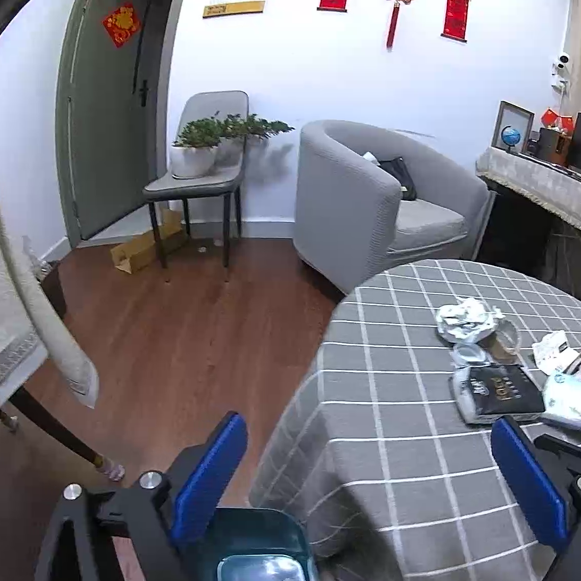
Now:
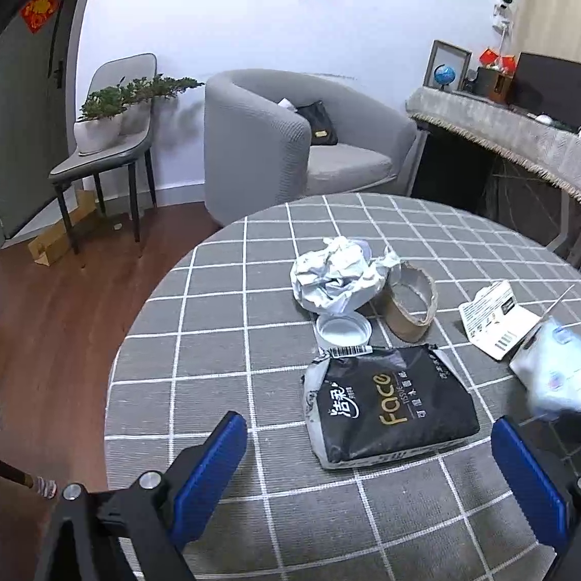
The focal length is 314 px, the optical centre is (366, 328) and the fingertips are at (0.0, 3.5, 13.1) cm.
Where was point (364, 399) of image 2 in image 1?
[490, 387]
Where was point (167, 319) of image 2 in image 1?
[354, 335]
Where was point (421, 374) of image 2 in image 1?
[516, 378]
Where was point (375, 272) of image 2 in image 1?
[492, 321]
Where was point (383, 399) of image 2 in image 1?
[497, 389]
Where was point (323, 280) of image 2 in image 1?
[462, 323]
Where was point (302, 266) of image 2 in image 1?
[448, 313]
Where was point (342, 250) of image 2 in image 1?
[474, 306]
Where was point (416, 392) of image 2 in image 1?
[514, 386]
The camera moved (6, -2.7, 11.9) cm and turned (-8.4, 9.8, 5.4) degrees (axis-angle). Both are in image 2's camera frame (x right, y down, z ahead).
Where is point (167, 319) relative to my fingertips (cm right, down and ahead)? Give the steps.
In image 1: (354, 335)
Lens distortion: too large to triangulate
Estimated depth ≈ 16.5 cm
Right of the camera ≈ -12.3 cm
Down from the camera ≈ -0.6 cm
Offset = (right, down, depth) − fingertips = (-12.3, -0.6, 16.5) − (0.0, 3.5, 13.1) = (-12.3, -4.1, 3.4) cm
Between the fingers? no
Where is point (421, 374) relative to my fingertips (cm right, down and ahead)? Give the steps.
In image 1: (516, 378)
Lens distortion: too large to triangulate
Estimated depth ≈ 14.9 cm
Right of the camera = (x − centre x) × depth / focal length = (421 − 366) × 14.9 / 314 = 2.6 cm
Down from the camera = (y − centre y) × depth / focal length = (374 − 328) × 14.9 / 314 = 2.2 cm
Offset = (right, down, depth) − fingertips = (2.6, 2.2, 14.9) − (0.0, 3.5, 13.1) = (2.6, -1.3, 1.8) cm
Between the fingers? no
